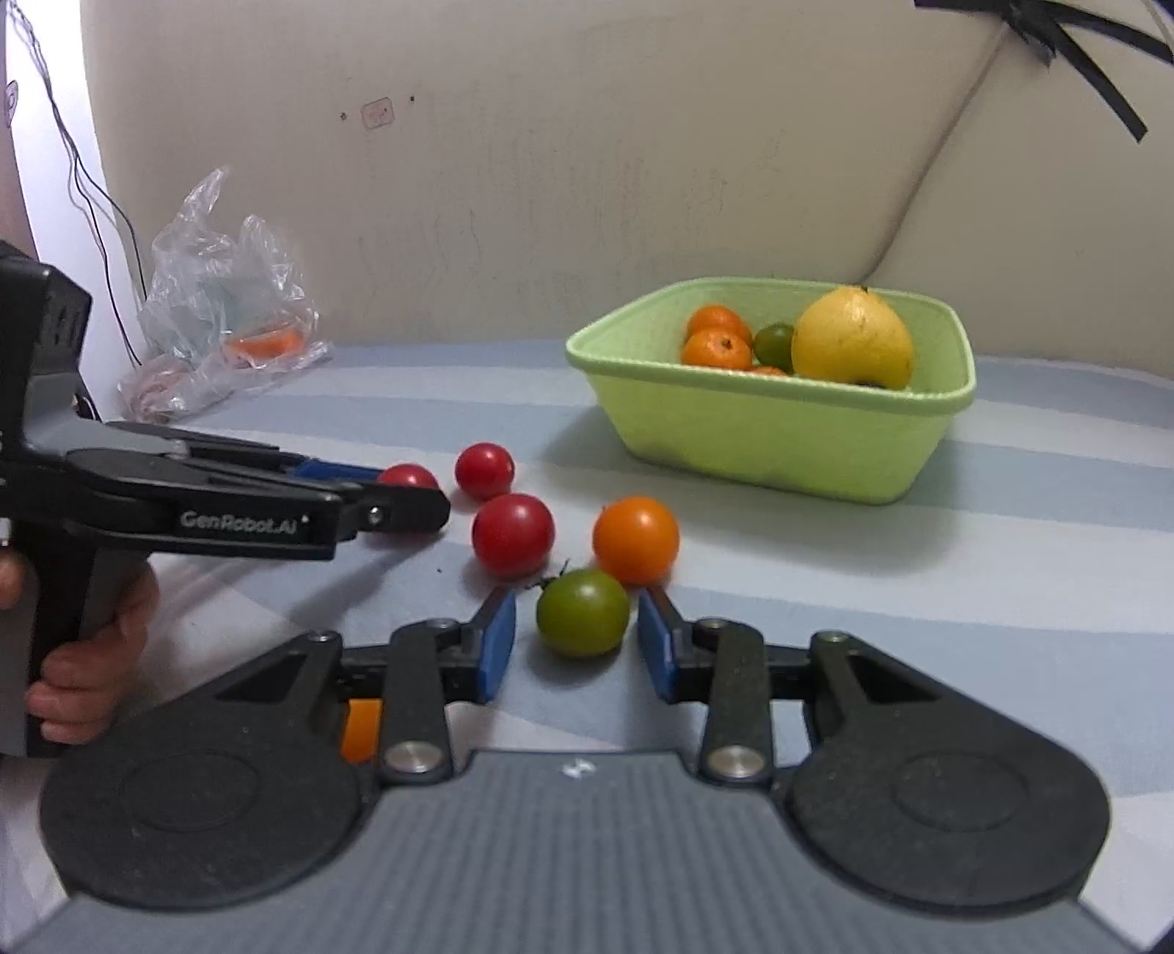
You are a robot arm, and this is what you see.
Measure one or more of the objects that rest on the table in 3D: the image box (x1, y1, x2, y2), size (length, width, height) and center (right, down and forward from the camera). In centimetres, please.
green tomato: [536, 569, 630, 658]; [2.5, 1.2, 3.6]; [0.0, 4.5, 15.1] cm

